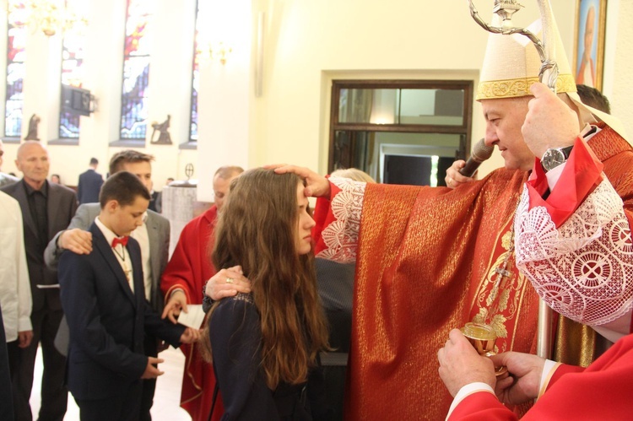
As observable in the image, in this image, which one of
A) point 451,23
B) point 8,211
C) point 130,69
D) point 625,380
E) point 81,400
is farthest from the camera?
point 130,69

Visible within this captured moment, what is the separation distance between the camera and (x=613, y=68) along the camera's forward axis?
281 cm

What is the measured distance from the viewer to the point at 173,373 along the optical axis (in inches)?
185

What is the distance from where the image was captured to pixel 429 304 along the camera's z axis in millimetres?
1737

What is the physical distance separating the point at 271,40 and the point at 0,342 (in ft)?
16.2

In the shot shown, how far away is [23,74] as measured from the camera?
14219 mm

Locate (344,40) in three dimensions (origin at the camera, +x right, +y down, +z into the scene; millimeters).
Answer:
(296, -1782, 6078)

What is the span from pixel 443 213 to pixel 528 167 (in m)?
0.28

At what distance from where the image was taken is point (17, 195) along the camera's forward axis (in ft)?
11.6

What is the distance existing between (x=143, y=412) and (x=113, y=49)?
1170cm

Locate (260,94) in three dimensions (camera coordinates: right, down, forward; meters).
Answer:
(-0.62, -1.28, 6.41)

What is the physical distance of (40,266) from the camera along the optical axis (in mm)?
3465

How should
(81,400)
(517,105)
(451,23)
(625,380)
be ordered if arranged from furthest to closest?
(451,23), (81,400), (517,105), (625,380)

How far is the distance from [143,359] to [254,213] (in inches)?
41.9

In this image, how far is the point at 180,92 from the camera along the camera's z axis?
41.1ft

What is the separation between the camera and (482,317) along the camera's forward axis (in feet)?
5.09

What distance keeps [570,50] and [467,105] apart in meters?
1.12

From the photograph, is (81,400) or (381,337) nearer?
(381,337)

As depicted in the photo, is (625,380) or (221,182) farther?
(221,182)

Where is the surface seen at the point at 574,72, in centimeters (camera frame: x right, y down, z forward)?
(209, -111, 471)

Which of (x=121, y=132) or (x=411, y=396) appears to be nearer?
(x=411, y=396)

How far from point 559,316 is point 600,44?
229cm

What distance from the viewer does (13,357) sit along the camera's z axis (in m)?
3.14
